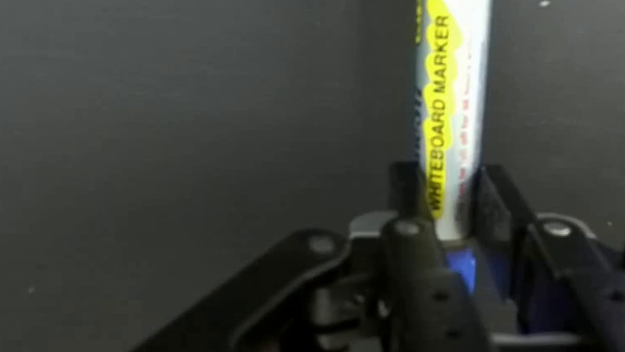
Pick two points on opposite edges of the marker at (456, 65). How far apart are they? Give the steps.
Real size ≈ 1.7 cm
Edge pixels: (416, 63), (486, 67)
Apparent size = √((486 - 416)² + (67 - 63)²) = 70 px
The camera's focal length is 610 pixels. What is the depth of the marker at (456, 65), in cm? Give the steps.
Depth = focal length × real size / apparent size = 610 × 1.7 / 70 = 14.8 cm
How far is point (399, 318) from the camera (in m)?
0.10
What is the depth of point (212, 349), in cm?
9.1
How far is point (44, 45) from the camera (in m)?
0.18
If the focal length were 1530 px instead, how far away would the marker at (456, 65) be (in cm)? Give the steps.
Depth = focal length × real size / apparent size = 1530 × 1.7 / 70 = 37.2 cm
